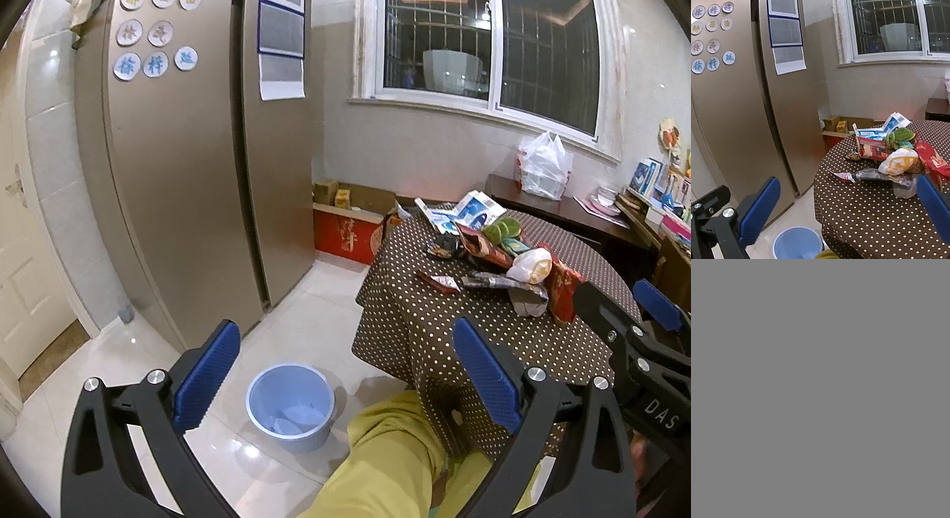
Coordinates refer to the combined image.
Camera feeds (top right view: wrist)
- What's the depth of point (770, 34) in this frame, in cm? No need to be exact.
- 91 cm
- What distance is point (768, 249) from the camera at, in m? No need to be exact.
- 0.85 m
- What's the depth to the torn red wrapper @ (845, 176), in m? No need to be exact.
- 0.35 m
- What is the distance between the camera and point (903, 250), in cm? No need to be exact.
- 17 cm
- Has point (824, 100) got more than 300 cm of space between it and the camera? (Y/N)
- N
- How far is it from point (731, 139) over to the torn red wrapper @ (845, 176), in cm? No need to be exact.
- 74 cm
